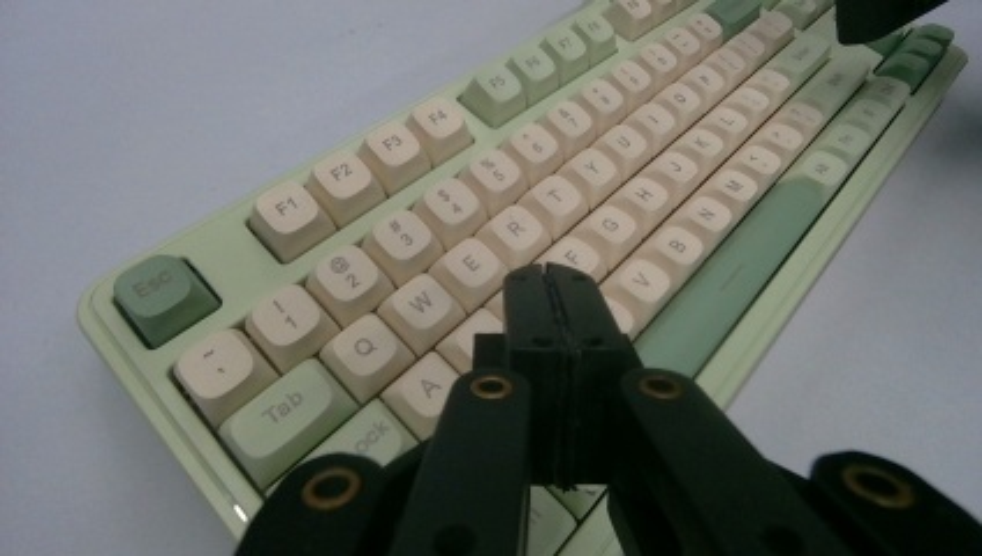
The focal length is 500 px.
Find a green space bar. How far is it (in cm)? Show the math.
Location: (684, 337)
Edges: (711, 258), (755, 295)
Span in the image = sqrt((755 - 711)^2 + (295 - 258)^2) = 57 px
True span: about 1.7 cm
Distance = focal length * true span / span in the image = 500 * 1.7 / 57 = 14.9 cm
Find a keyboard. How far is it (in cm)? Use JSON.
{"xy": [663, 154], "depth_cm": 18.0}
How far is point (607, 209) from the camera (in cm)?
16.0
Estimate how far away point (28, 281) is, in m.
0.16
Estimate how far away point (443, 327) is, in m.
0.13
